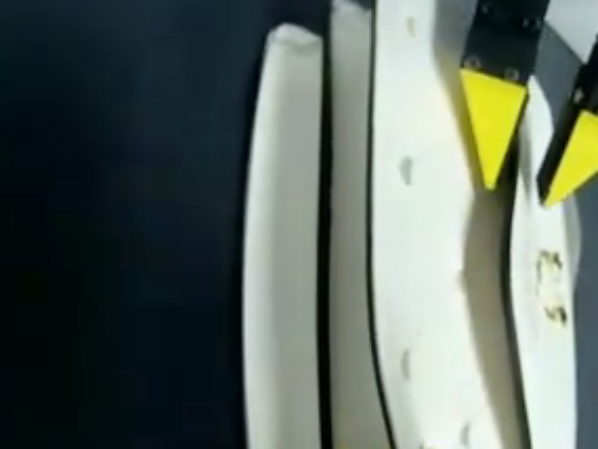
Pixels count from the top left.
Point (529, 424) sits 11.4 cm from the camera.
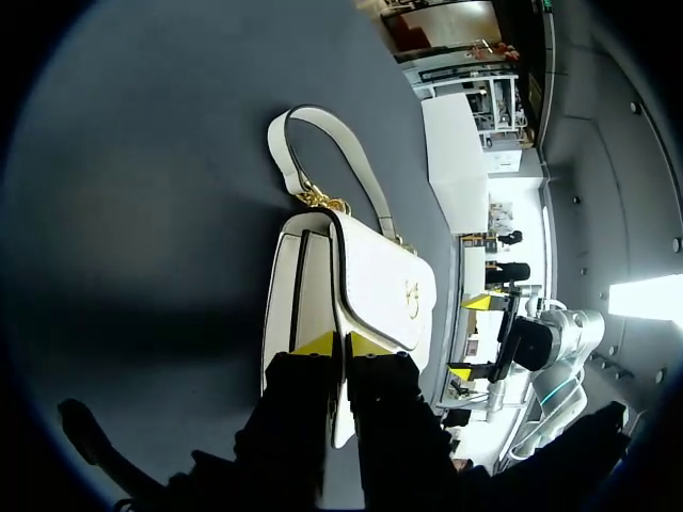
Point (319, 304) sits 12.6 cm from the camera.
